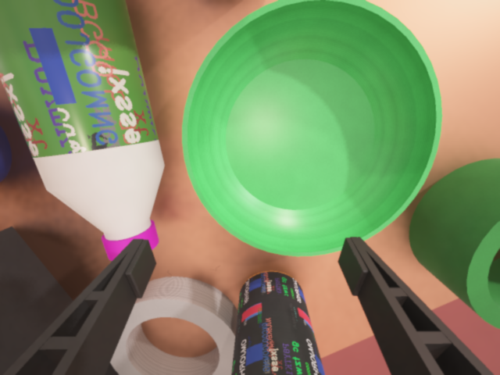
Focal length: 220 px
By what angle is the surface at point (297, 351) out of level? about 90°
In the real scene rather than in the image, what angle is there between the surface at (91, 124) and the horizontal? about 32°
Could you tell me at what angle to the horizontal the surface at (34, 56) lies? about 8°
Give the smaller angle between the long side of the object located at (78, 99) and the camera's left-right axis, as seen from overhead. about 83°
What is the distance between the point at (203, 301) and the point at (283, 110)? about 15.0 cm
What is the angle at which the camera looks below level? about 73°
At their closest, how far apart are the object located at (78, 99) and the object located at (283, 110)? about 1.5 cm
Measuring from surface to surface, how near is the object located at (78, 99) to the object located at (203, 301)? about 4.7 cm
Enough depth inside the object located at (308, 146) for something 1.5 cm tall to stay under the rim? yep
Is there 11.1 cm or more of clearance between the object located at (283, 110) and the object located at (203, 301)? nope
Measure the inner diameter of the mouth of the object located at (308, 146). about 13.2 cm
